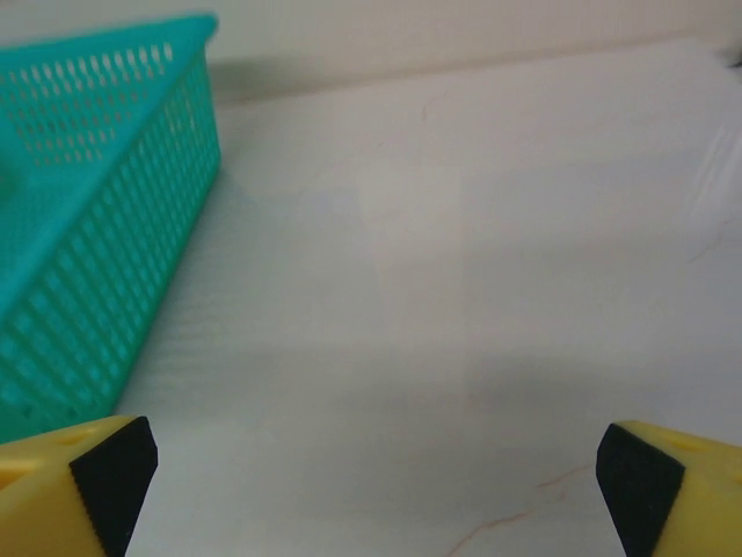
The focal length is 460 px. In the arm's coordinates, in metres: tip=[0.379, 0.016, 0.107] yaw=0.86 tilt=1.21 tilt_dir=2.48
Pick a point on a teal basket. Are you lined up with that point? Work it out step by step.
Teal basket: pixel (101, 243)
Where the gripper would land if lowered straight down: (414, 554)
Offset right in the picture ~ -0.129 m
Offset up in the picture ~ 0.112 m
Picture right, in the arm's axes = (cos(yaw), sin(yaw)) = (cos(0.86), sin(0.86)) = (0.652, 0.758)
Picture up, in the arm's axes = (-sin(yaw), cos(yaw)) = (-0.758, 0.652)
Move = offset right * picture right + offset up * picture up = -0.129 * (0.652, 0.758) + 0.112 * (-0.758, 0.652) = (-0.169, -0.025) m
Target = tip + move = (0.379, 0.016) + (-0.169, -0.025) = (0.210, -0.009) m
Distance to move = sqrt((-0.169)**2 + (-0.025)**2) = 0.171 m
Lined up (within 0.02 m)? 0.171 >= 0.02, so no
